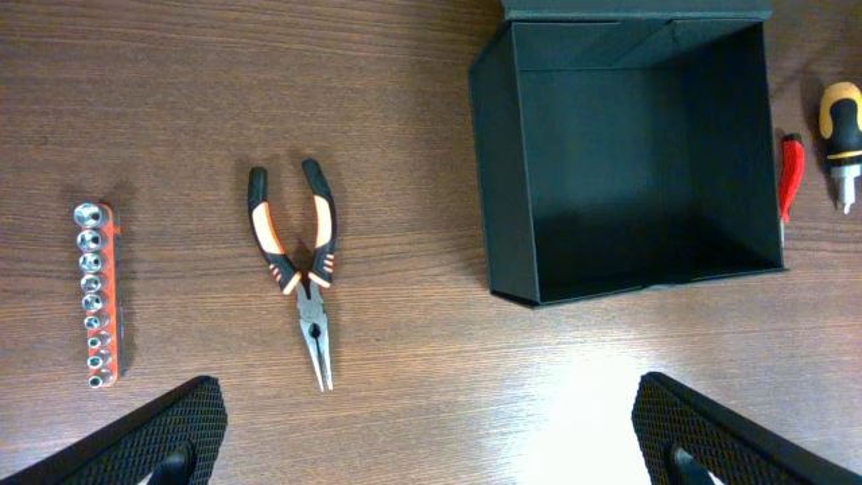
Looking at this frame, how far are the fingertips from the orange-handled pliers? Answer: 22.9 cm
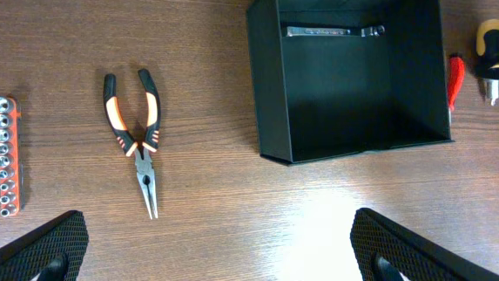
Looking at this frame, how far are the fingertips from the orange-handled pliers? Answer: 22.8 cm
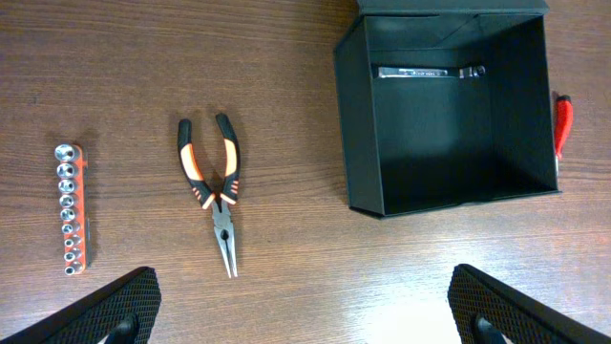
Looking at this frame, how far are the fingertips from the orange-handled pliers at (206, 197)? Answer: 22.8 cm
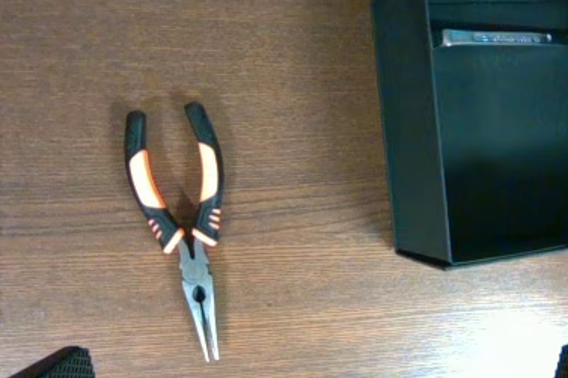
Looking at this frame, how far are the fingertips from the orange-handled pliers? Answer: 22.7 cm
